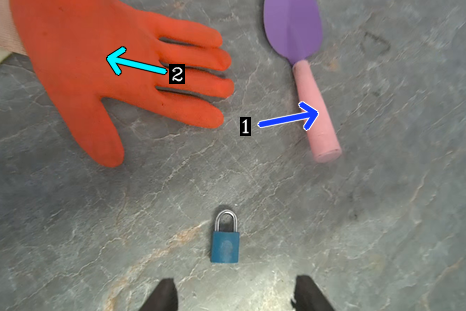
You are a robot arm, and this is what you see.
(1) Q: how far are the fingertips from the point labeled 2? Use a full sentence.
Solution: Measured at the fingertips, my distance to the point labeled 2 is 7.4 in.
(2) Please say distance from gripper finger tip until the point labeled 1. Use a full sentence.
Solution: Distance from the claw tips to the point labeled 1 is estimated at 7.1 in.
